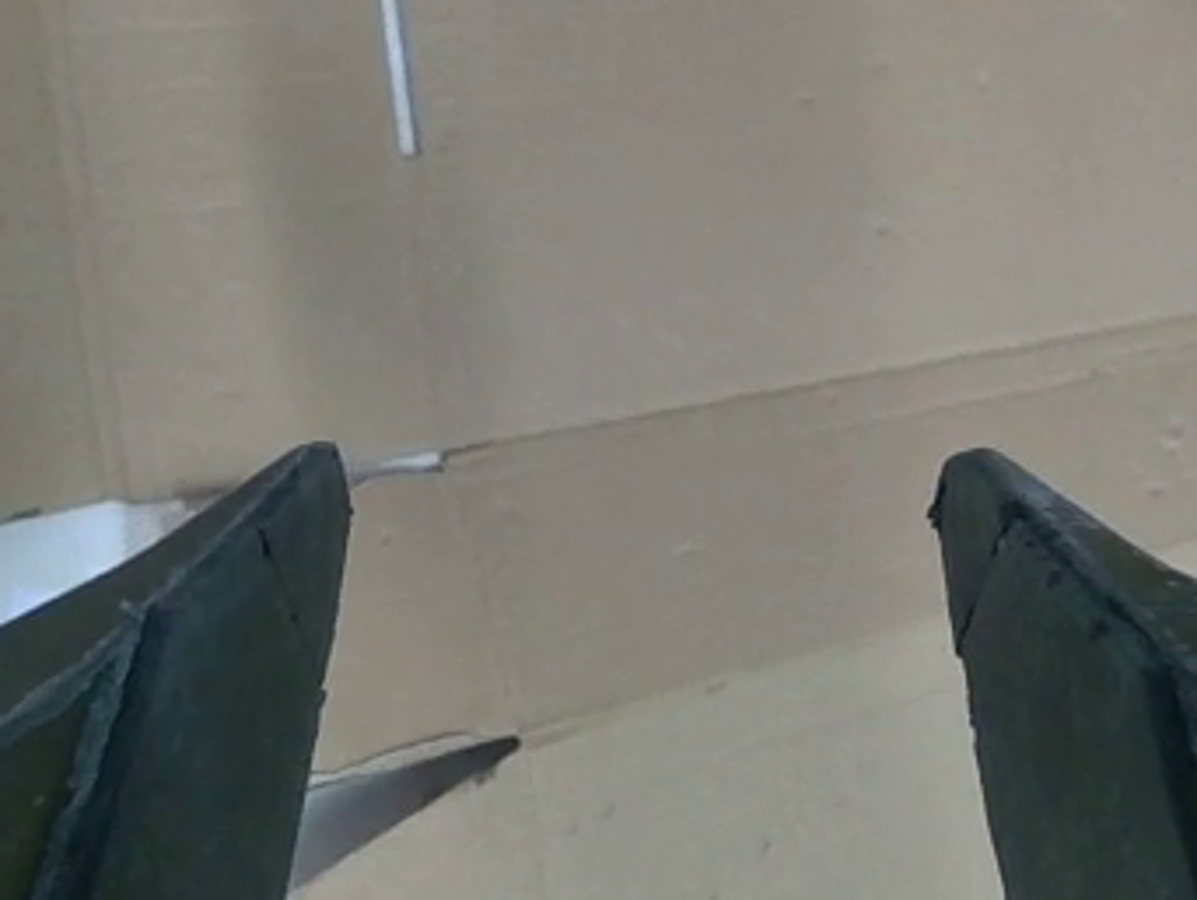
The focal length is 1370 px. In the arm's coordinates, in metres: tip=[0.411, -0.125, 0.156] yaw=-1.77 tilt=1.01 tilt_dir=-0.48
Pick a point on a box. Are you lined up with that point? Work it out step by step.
Box: pixel (677, 8)
Going straight down, the gripper lands at: (397, 456)
Error right in the image ≈ 0.061 m
Error up in the image ≈ 0.099 m
Image right, in the arm's axes = (cos(yaw), sin(yaw)) = (cos(-1.77), sin(-1.77)) = (-0.198, -0.980)
Image up, in the arm's axes = (-sin(yaw), cos(yaw)) = (0.980, -0.198)
Move = error right × image right + error up × image up = 0.061 × (-0.198, -0.980) + 0.099 × (0.980, -0.198) = (0.085, -0.079) m
New position = tip + move = (0.411, -0.125) + (0.085, -0.079) = (0.496, -0.204) m
Length of the move = √(0.085² + (-0.079)²) = 0.116 m
Lined up (within 0.02 m)? 0.116 ≥ 0.02, so no
